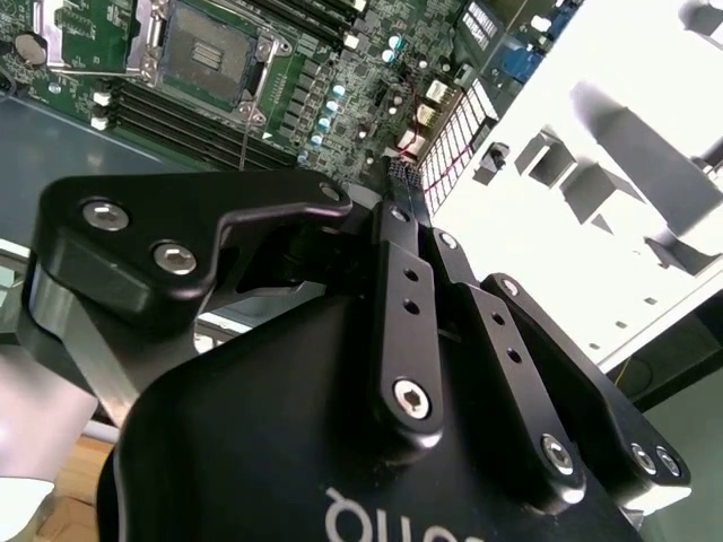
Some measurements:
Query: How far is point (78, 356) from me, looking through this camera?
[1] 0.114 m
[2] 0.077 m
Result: 2
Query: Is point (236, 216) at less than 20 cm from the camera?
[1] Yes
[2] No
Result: 1
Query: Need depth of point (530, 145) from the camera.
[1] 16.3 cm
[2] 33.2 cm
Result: 2
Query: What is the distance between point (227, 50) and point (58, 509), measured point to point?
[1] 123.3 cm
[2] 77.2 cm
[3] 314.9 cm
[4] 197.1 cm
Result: 1
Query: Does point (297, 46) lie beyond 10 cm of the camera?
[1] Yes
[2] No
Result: 1
